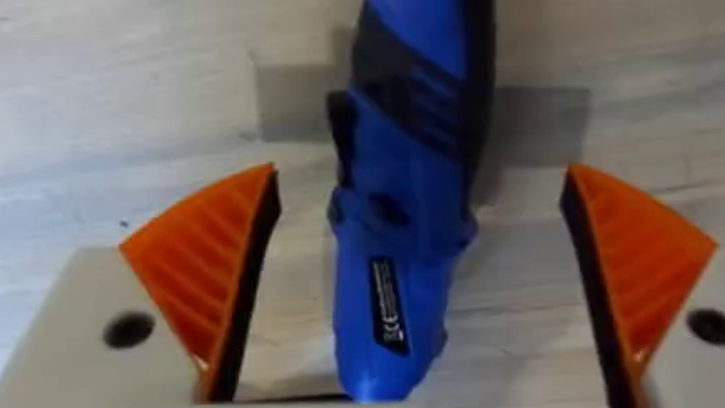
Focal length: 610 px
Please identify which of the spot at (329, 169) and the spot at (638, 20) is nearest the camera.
The spot at (638, 20).
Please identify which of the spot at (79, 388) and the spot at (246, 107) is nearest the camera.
The spot at (79, 388).
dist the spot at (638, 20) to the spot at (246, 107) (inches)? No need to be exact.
About 6 in.
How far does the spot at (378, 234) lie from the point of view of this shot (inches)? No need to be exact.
About 9 in.
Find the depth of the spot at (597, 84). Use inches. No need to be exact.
About 9 in.
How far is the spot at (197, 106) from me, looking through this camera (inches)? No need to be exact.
About 10 in.
